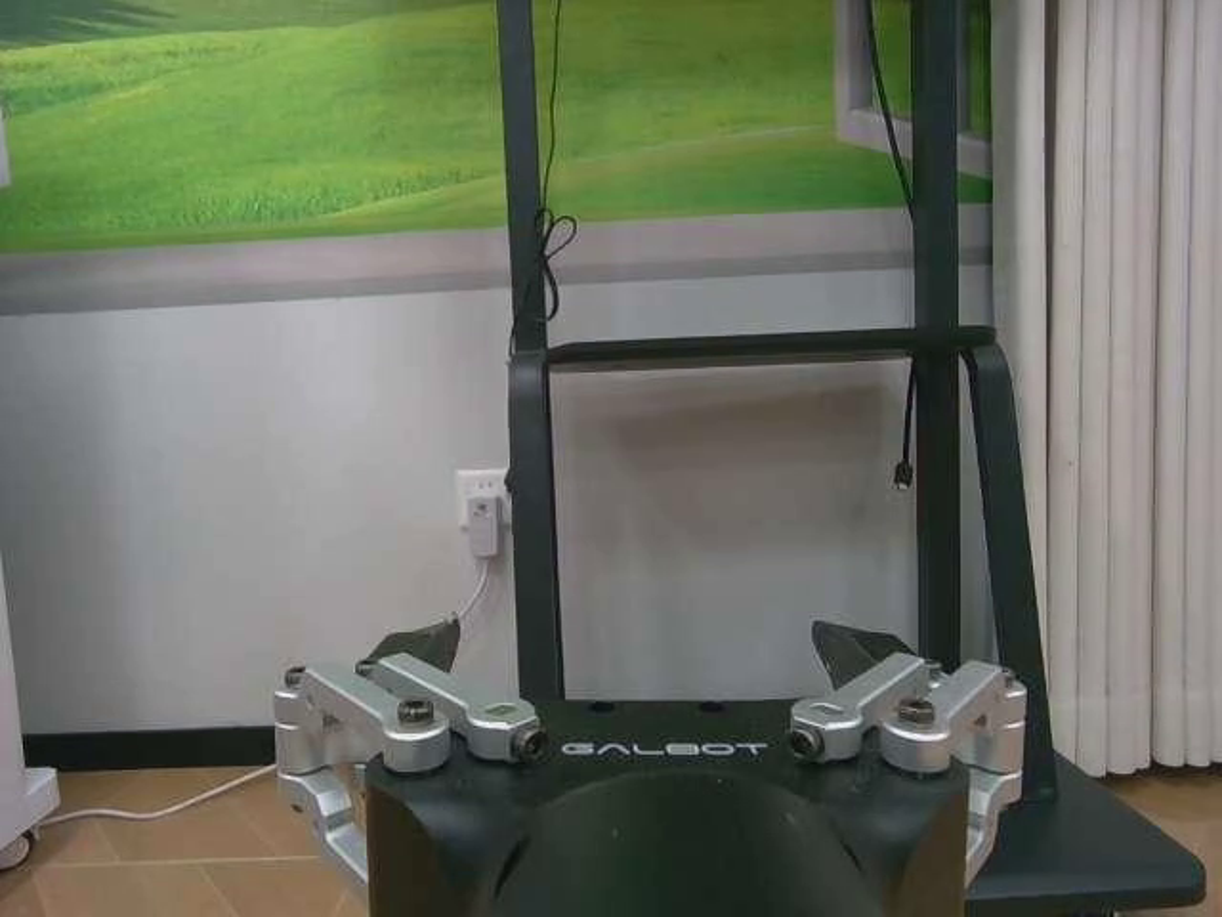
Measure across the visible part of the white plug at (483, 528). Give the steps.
Actual span ≈ 8.4 cm
Opposite edges: (483, 497), (483, 556)
Span in the image = 556 − 497 = 59 px
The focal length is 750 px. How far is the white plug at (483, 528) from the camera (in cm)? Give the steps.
Depth = focal length × actual span ÷ span in the image = 750 × 8.4 ÷ 59 = 106.8 cm
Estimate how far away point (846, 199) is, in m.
1.046
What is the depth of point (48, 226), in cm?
106.0
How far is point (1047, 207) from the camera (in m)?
0.918
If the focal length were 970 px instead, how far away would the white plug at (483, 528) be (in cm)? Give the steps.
Depth = focal length × actual span ÷ span in the image = 970 × 8.4 ÷ 59 = 138.1 cm
